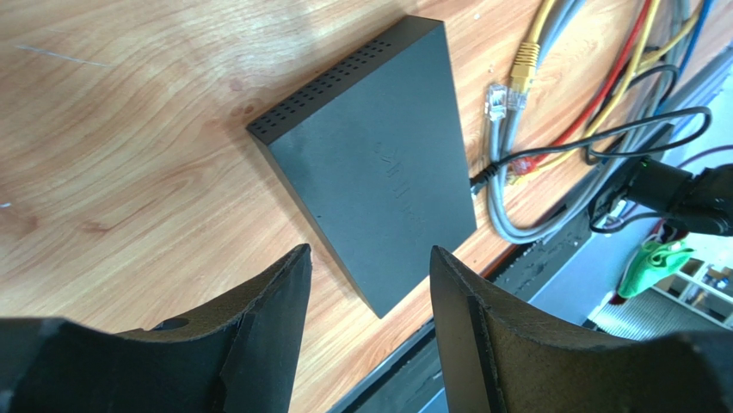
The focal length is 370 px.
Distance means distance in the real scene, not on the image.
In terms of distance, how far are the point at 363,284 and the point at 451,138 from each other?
100 mm

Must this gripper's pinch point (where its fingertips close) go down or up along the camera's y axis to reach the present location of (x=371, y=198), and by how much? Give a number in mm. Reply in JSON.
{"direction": "up", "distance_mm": 24}

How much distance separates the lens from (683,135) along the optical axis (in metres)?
0.568

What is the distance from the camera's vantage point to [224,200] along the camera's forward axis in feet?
0.562

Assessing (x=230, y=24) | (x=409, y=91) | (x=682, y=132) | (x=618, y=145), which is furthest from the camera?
(x=682, y=132)

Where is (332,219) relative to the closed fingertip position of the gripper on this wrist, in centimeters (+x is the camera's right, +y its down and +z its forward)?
(-1.9, -1.3, 3.5)

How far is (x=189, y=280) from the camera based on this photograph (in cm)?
18.0

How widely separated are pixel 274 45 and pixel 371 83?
43 mm

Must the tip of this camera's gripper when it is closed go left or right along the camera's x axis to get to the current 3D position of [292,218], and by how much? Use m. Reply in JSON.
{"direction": "left", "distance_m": 0.042}

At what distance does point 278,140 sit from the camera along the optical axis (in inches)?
5.78

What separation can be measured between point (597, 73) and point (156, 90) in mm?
361

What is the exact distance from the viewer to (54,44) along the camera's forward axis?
0.370 feet

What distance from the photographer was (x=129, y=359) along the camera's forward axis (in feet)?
0.141

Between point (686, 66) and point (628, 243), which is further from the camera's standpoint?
point (628, 243)

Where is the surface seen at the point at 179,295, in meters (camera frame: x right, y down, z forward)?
(-0.094, 0.042, 0.180)

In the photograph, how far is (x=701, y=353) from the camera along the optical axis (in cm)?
3.2

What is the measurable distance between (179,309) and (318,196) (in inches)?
3.59

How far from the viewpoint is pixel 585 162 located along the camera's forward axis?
1.374 feet

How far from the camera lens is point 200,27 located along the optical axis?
134mm

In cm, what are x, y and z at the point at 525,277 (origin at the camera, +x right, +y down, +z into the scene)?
(19.1, 8.5, 46.4)

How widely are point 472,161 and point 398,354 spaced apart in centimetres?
20.1

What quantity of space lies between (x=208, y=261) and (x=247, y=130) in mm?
68

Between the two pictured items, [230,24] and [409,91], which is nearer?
[230,24]

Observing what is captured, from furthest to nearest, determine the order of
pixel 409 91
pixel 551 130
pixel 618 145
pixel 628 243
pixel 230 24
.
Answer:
pixel 628 243, pixel 618 145, pixel 551 130, pixel 409 91, pixel 230 24

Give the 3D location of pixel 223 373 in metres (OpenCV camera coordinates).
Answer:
(-0.025, 0.028, 0.062)

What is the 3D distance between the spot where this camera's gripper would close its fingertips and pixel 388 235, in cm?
6.8

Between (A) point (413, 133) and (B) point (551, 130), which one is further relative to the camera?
(B) point (551, 130)
